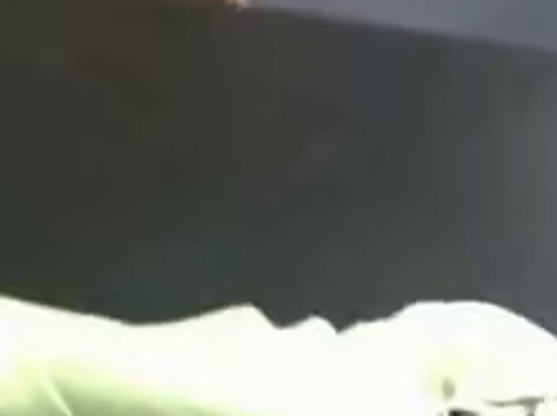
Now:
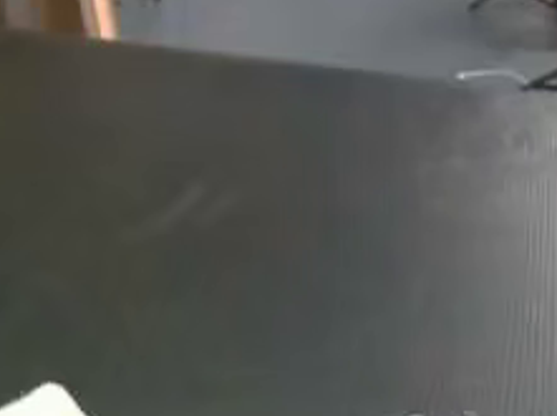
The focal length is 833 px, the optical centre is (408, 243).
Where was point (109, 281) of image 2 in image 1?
[269, 220]
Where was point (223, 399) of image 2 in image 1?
[355, 312]
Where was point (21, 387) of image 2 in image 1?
[213, 297]
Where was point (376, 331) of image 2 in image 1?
[469, 267]
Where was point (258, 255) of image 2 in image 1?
[380, 203]
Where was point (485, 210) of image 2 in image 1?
out of view
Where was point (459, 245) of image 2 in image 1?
[539, 200]
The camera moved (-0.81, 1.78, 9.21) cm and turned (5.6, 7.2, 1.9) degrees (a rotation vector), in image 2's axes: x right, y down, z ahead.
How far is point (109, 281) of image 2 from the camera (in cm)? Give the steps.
In image 1: (269, 220)
Lens distortion: small
With the camera's turn undone = (269, 220) rotated by (-5.6, -7.2, -1.9) degrees = (159, 309)
Disparity in x = 159 - 109 = 50 px
Pixels from centre = 159 - 408 = -249 px
Depth = (focal length × move right - pixels from centre × move ahead) / disparity = (833 × (-0.81) - (-249) × 9.21) / 50 = (-674.73 - (-2293.29)) / 50 = 1618.56 / 50 = 32.4 cm
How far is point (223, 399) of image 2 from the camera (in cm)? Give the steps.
In image 1: (355, 312)
Lens distortion: small
With the camera's turn undone = (355, 312) rotated by (-5.6, -7.2, -1.9) degrees = (251, 400)
Disparity in x = 251 - 223 = 28 px
Pixels from centre = 251 - 408 = -157 px
Depth = (focal length × move right - pixels from centre × move ahead) / disparity = (833 × (-0.81) - (-157) × 9.21) / 28 = (-674.73 - (-1445.97)) / 28 = 771.24 / 28 = 27.5 cm
